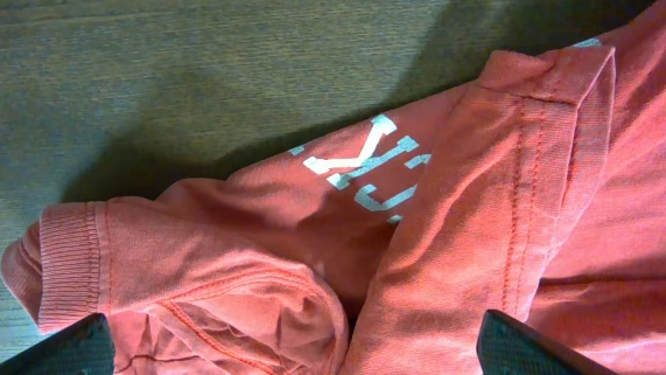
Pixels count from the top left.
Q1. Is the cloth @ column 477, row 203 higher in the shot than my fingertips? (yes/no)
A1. yes

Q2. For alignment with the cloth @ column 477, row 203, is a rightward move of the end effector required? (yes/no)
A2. yes

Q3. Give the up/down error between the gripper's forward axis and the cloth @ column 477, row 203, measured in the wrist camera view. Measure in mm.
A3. up 6

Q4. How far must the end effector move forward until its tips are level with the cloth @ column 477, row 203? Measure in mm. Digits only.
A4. 60

